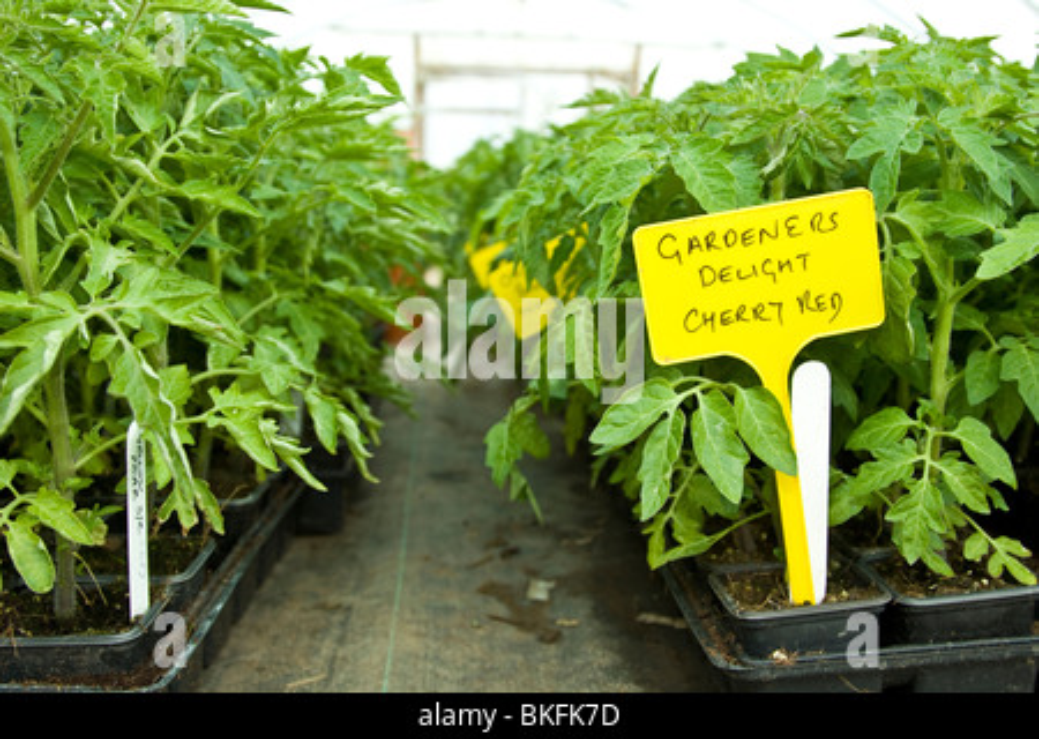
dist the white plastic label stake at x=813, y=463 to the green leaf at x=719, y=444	6.8cm
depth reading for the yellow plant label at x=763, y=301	62.9cm
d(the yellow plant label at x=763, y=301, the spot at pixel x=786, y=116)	8.7cm
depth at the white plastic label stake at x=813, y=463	63.7cm
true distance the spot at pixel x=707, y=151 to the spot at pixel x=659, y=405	11.9cm
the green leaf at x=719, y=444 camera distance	59.4cm
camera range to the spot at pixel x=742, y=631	63.9cm
